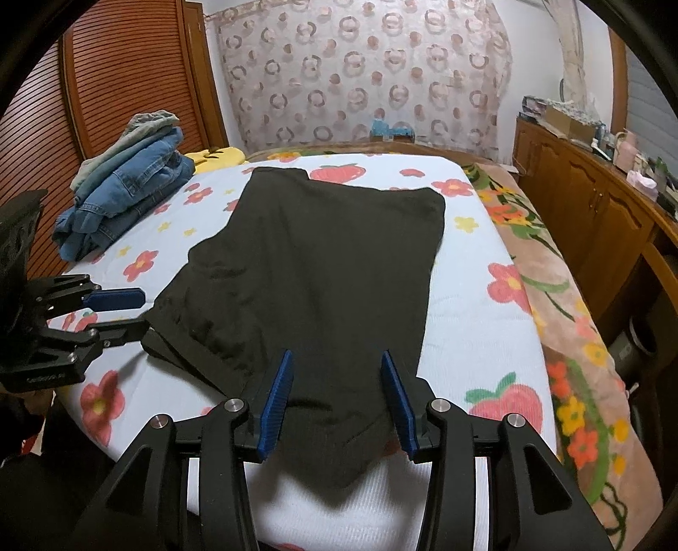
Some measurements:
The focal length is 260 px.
depth of the spot at (404, 91) (cm)	147.2
lens-to-spot at (381, 393) distance (cm)	13.2
depth of the spot at (271, 415) (cm)	8.1
the spot at (546, 223) distance from viewpoint (cm)	119.6
